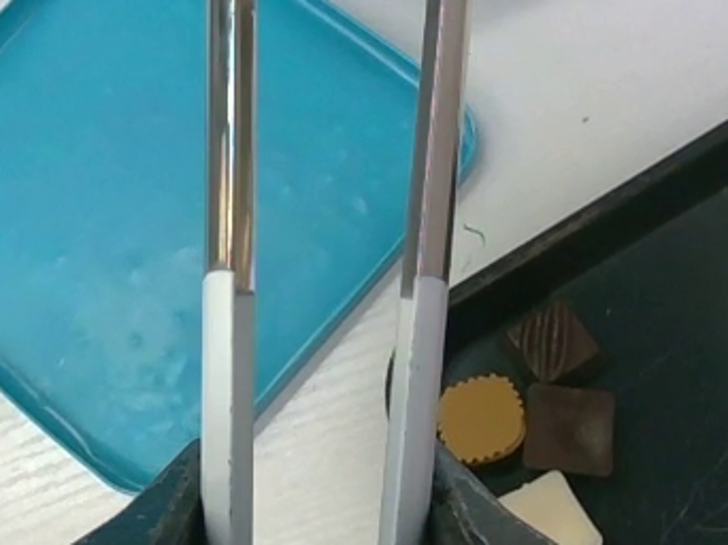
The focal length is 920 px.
Operator: Planning a pinch grasp on the dark chocolate at (x=565, y=411): how wide is it (millimeters)? Roughly is fine.
Robot: 26 mm
